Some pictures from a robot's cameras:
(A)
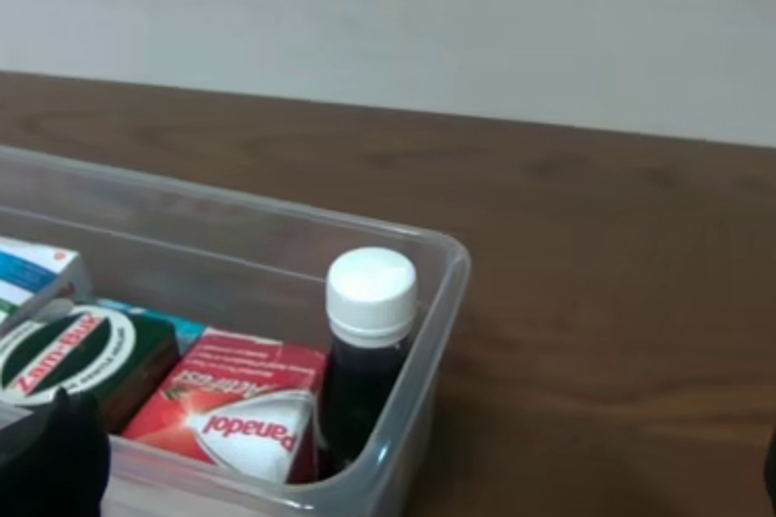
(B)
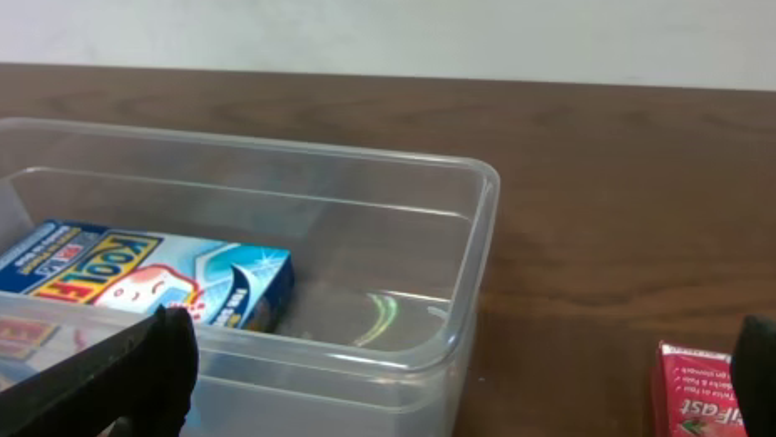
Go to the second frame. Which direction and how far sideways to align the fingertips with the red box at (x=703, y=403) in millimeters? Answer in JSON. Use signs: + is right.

{"right_mm": 103}

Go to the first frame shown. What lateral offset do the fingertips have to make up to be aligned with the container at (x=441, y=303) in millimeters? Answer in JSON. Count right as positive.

{"right_mm": 1}

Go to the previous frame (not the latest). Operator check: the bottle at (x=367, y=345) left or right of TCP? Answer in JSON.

{"result": "left"}

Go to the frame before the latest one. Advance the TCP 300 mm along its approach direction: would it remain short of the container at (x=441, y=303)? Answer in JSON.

{"result": false}

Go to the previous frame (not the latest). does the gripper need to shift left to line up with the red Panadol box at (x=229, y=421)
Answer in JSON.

{"result": true}

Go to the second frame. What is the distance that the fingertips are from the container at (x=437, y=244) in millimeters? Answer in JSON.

{"result_mm": 211}

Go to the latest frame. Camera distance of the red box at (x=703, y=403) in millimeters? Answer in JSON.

{"result_mm": 232}

